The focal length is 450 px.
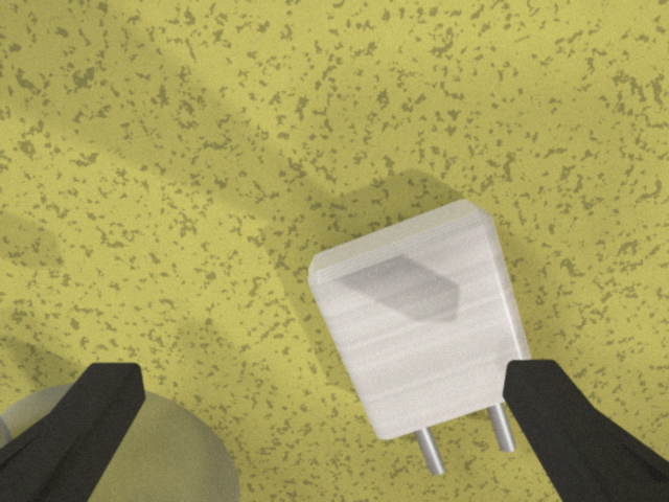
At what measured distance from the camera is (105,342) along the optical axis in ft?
0.36

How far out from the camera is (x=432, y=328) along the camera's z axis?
0.10 m

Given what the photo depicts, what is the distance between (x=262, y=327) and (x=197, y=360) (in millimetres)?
19

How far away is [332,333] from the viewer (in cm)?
9.7

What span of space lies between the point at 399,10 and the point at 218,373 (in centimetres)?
9.3

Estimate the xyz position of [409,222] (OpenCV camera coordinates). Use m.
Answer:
(0.016, -0.006, 0.099)

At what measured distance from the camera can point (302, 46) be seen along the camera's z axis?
0.295ft

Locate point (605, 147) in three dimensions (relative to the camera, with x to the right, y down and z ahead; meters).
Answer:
(0.059, -0.022, 0.099)

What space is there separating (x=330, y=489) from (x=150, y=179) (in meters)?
0.10

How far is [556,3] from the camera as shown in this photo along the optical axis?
89 mm

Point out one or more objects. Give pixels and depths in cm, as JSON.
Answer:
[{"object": "charger", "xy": [424, 322], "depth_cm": 9.5}]

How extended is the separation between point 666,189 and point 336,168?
75 mm

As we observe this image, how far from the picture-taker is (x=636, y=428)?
0.12 meters

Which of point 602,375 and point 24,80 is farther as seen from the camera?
point 602,375

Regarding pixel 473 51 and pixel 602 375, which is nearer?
pixel 473 51

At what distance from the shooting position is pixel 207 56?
3.55 inches

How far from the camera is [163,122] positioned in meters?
0.09
